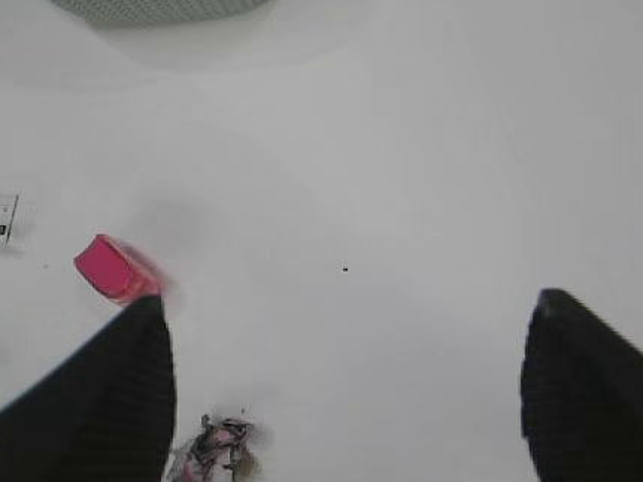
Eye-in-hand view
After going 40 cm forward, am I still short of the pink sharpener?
No
